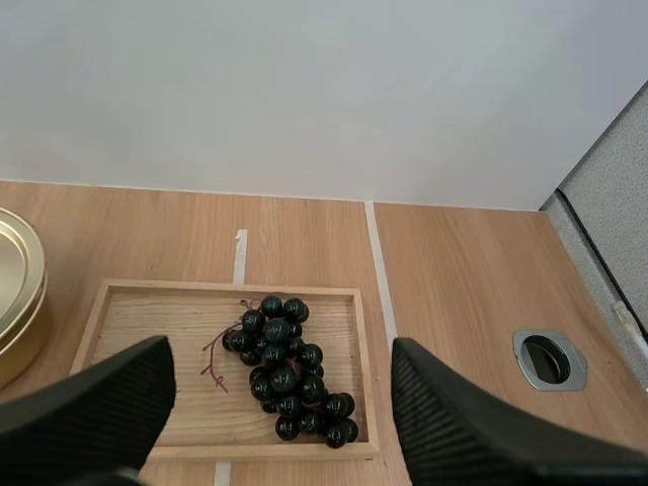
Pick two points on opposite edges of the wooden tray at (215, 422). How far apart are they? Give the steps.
True span ≈ 15.9 cm
Edge pixels: (222, 459), (227, 285)
Span in the image = sqrt((227 - 222)^2 + (459 - 285)^2) = 174 px
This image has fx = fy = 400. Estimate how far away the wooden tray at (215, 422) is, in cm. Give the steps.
Depth = focal length * true span / span in the image = 400 * 15.9 / 174 = 36.6 cm
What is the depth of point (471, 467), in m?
0.065
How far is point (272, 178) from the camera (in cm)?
49.5
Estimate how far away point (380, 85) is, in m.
0.401
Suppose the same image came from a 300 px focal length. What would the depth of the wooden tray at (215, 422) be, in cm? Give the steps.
Depth = focal length * true span / span in the image = 300 * 15.9 / 174 = 27.4 cm
